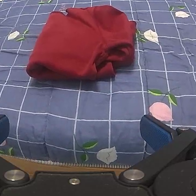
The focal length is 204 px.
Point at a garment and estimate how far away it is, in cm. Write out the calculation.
Location: (86, 46)
Opposite edges: (35, 42), (134, 43)
Size in pixels = sqrt((134 - 35)^2 + (43 - 42)^2) = 99 px
Actual size ≈ 25.3 cm
Distance = focal length * actual size / size in pixels = 204 * 25.3 / 99 = 52.1 cm
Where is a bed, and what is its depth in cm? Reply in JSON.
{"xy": [72, 163], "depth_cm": 41.3}
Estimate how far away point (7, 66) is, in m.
0.58
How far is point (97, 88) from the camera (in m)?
0.46
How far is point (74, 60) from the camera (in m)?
0.46
